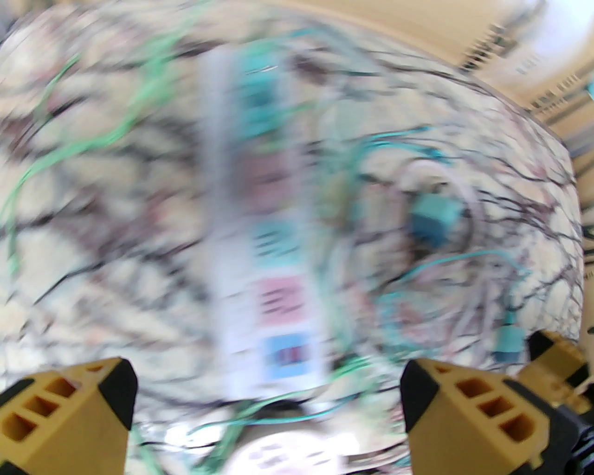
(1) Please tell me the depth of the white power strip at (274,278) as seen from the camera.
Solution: approx. 221 mm
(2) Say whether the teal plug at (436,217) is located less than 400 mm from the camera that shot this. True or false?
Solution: true
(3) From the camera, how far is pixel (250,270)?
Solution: approx. 219 mm
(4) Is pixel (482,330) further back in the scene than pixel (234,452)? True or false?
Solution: true
